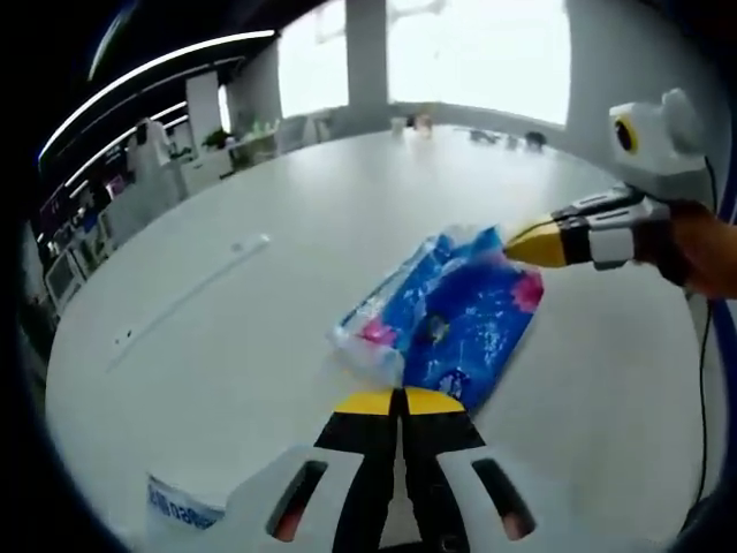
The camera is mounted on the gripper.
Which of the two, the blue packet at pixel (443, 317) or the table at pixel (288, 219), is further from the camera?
The table
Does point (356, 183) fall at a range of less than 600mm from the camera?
Yes
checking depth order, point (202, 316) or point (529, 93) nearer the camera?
Point (202, 316)
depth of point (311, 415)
About 130mm
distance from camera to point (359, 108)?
About 2288mm
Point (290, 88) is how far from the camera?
About 2652mm
